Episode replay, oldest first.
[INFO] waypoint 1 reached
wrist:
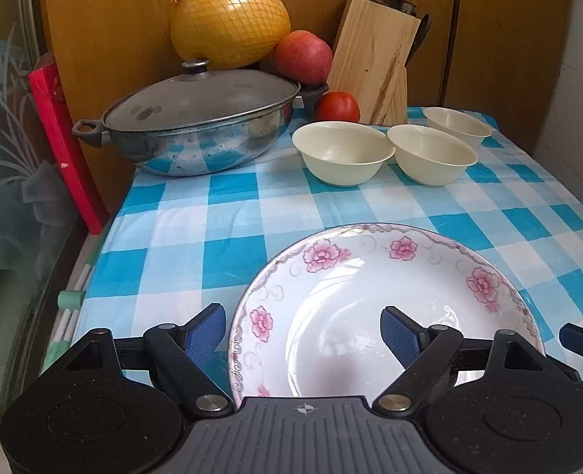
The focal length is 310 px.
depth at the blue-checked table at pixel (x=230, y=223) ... 29.9 centimetres.
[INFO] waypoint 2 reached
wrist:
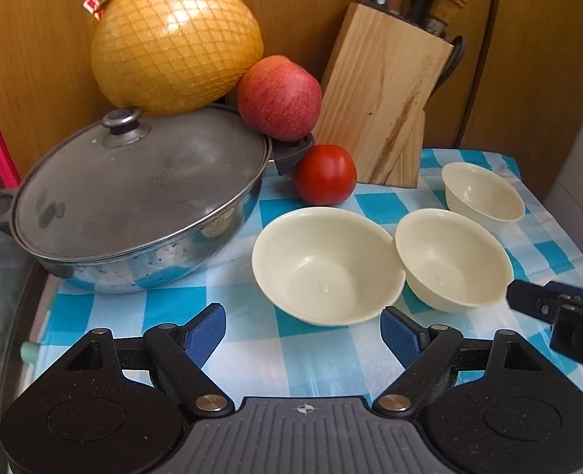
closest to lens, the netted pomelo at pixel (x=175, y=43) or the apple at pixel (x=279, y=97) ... The netted pomelo.
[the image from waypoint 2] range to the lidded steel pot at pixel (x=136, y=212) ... 19.6 centimetres.
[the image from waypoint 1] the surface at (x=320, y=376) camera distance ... 16.8 centimetres.
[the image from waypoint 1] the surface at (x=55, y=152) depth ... 58.3 centimetres.
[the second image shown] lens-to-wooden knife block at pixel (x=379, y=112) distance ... 31.7 centimetres.
